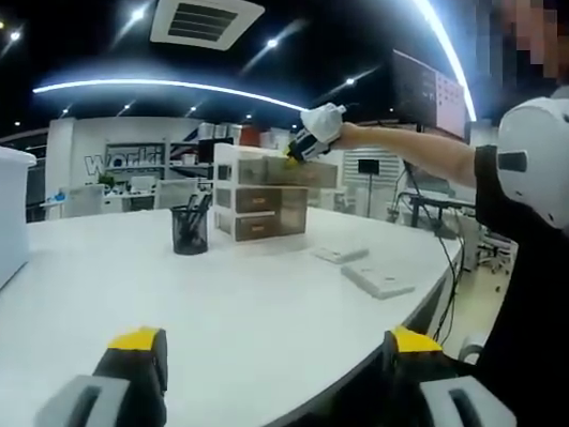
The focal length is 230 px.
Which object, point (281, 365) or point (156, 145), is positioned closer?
point (281, 365)

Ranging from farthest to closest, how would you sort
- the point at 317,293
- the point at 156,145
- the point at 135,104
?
the point at 156,145
the point at 135,104
the point at 317,293

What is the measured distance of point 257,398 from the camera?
130 mm

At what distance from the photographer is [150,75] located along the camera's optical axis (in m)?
2.721

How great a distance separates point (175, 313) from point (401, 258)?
485 millimetres

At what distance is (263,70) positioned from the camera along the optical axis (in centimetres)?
313.4

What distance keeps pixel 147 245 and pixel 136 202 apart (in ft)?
9.518

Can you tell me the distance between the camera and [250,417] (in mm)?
110

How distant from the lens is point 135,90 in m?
3.193

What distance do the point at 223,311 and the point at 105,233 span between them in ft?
1.922

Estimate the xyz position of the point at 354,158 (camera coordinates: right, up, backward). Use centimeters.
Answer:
(171.4, 135.3, -527.5)

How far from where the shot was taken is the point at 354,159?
207.63 inches

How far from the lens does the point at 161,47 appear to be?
207.8 cm

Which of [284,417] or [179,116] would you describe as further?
[179,116]

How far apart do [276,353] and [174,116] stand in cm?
590.3

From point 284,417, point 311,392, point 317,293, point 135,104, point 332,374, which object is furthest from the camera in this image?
point 135,104

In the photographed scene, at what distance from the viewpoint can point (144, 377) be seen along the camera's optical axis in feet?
0.179

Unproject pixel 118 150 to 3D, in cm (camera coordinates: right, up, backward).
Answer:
(-373.7, 150.5, -397.3)

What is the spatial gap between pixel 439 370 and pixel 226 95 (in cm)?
499.6

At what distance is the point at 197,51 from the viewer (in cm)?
240.9

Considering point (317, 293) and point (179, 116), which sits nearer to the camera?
point (317, 293)

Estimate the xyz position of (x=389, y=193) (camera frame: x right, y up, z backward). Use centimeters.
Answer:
(242.2, 49.1, -481.1)

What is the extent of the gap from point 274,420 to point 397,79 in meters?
1.168
